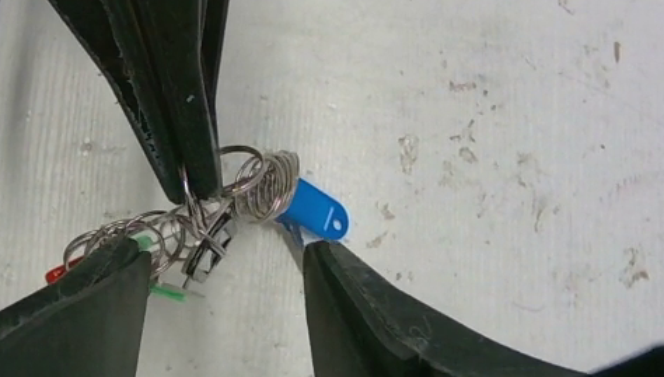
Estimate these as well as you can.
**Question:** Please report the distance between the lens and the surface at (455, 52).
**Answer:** About 0.350 m

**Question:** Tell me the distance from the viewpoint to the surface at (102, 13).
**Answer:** About 0.128 m

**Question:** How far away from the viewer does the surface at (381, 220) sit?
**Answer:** About 0.323 m

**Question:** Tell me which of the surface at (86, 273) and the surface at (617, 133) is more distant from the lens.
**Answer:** The surface at (617, 133)

